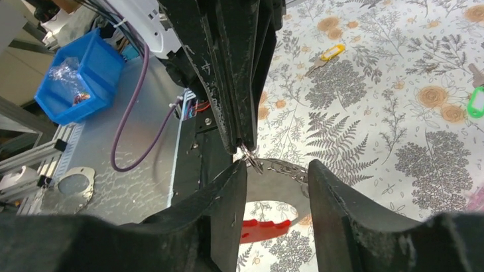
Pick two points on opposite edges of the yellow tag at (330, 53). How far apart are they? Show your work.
Actual size ≈ 5.0 cm
Edges: (322, 59), (343, 45)
Apparent size = √((343 - 322)² + (59 - 45)²) = 25 px
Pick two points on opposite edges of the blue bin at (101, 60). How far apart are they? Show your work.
Actual size ≈ 24.6 cm
Edges: (44, 110), (116, 52)
Apparent size = √((116 - 44)² + (110 - 52)²) = 92 px
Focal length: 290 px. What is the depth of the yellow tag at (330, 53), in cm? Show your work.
Depth = focal length × actual size / apparent size = 290 × 5.0 / 25 = 58.0 cm
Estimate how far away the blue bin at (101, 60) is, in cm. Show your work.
Depth = focal length × actual size / apparent size = 290 × 24.6 / 92 = 77.5 cm
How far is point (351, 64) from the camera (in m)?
0.518
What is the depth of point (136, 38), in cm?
83.1
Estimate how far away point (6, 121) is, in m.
1.933
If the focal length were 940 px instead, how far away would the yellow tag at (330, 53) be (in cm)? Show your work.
Depth = focal length × actual size / apparent size = 940 × 5.0 / 25 = 188.0 cm
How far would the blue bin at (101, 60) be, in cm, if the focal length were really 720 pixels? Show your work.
Depth = focal length × actual size / apparent size = 720 × 24.6 / 92 = 192.5 cm
